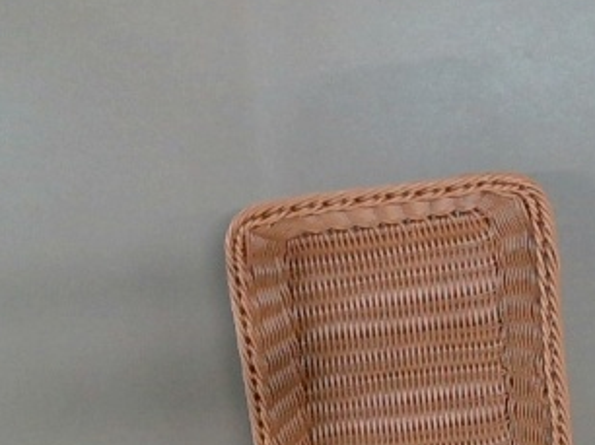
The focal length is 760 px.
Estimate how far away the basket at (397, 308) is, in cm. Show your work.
Actual span ≈ 24.2 cm
Edges: (251, 416), (564, 378)
Apparent span = √((564 − 251)² + (416 − 378)²) = 315 px
Distance = focal length × actual span ÷ apparent span = 760 × 24.2 ÷ 315 = 58.4 cm
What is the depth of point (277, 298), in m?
0.608
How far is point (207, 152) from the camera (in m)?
0.614
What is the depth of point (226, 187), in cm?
61.8
